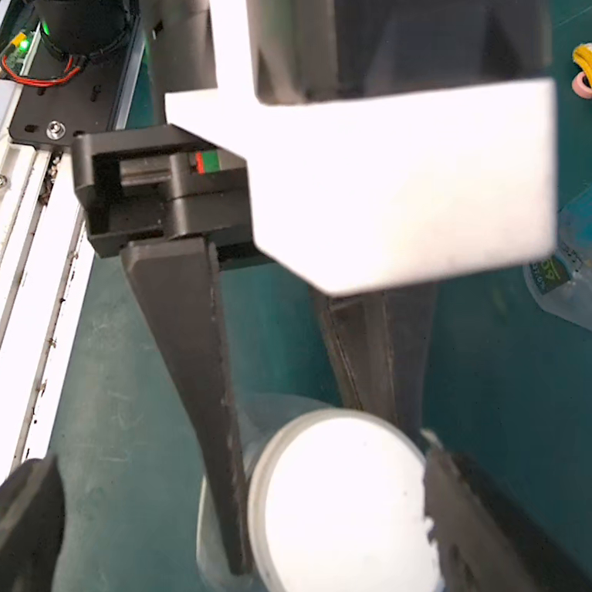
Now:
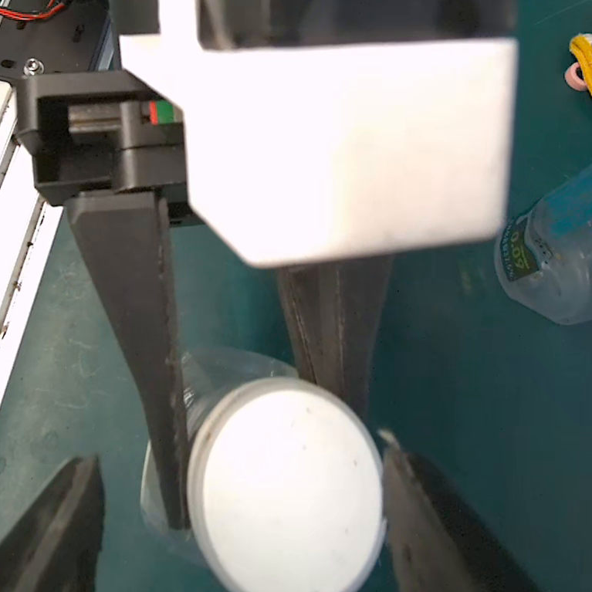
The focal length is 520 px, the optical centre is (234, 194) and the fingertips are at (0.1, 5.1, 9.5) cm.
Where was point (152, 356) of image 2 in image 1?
[208, 397]
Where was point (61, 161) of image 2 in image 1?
[110, 214]
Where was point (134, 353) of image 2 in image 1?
[190, 396]
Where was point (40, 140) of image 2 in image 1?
[95, 194]
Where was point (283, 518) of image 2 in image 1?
[343, 547]
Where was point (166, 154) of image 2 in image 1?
[214, 201]
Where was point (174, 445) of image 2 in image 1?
[232, 487]
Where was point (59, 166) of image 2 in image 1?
[108, 218]
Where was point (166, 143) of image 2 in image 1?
[214, 191]
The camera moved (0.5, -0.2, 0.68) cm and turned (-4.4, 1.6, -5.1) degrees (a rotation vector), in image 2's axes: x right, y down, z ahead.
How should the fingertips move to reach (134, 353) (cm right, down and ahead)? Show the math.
Match in image 1: (190, 396)
Lens distortion: small
Without the rotation = (190, 396) rotated by (4.4, -1.6, 5.1) degrees = (161, 347)
Shift in x = 161 - 134 = 27 px
Pixels from centre = 161 - 234 = -73 px
Depth = (focal length * move right - pixels from centre * move ahead) / shift = (520 * 0.5 - (-73) * 0.68) / 27 = (260 - (-49.64)) / 27 = 309.64 / 27 = 11.5 cm
Right of the camera ≈ -2.2 cm
Down from the camera ≈ 3.3 cm
Offset = (right, down, depth) - fingertips = (-2.2, 3.3, 11.5) - (0.1, 5.1, 9.5) = (-2.3, -1.8, 2.0) cm
Would closing now pinch that exact spot? no
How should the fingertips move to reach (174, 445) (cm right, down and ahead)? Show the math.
Match in image 1: (232, 487)
Lens distortion: small, but non-square pixels can throw off triangulation
Depth by eye ≈ 12.3 cm
Right of the camera ≈ -1.4 cm
Down from the camera ≈ 5.6 cm
Offset = (right, down, depth) - fingertips = (-1.4, 5.6, 12.3) - (0.1, 5.1, 9.5) = (-1.5, 0.5, 2.8) cm
Would closing now pinch that exact spot? no
